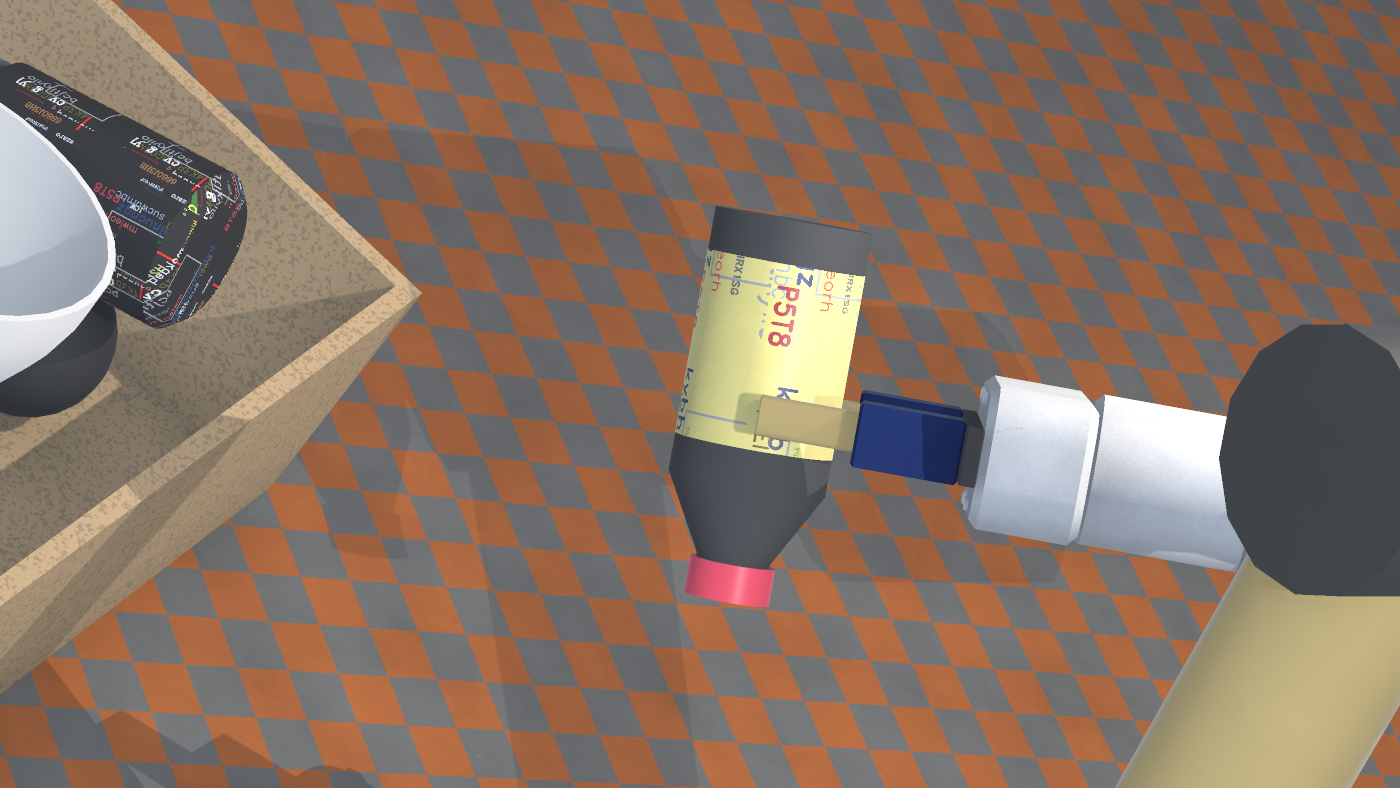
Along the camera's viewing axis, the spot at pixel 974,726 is 2.25 m out.
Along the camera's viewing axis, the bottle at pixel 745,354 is 1.81 m out.
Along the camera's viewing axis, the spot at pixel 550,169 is 2.35 m out.
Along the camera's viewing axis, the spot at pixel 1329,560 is 1.58 m out.
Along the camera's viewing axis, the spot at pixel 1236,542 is 1.81 m out.
